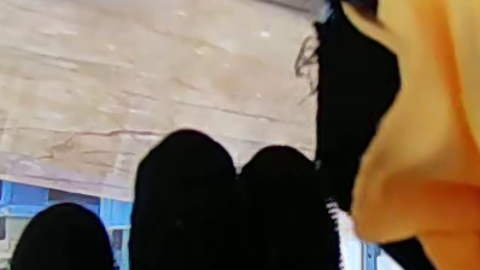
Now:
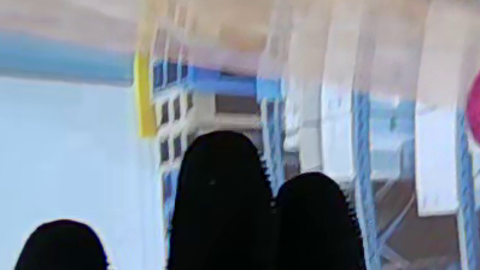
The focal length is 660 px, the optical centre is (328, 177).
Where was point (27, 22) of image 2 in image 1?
out of view
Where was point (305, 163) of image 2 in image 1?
out of view
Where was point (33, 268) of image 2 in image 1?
on the gripper
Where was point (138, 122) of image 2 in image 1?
out of view
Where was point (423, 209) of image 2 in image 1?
out of view
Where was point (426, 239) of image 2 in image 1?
out of view
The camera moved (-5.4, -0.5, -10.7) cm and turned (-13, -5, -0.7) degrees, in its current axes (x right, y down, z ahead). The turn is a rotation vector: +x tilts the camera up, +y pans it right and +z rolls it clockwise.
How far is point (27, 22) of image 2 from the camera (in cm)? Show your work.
Same point in image 1: out of view, so can't triangulate
Depth by eye ≈ 40.6 cm
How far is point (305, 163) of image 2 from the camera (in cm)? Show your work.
Same point in image 1: out of view, so can't triangulate
Depth by eye ≈ 59.8 cm
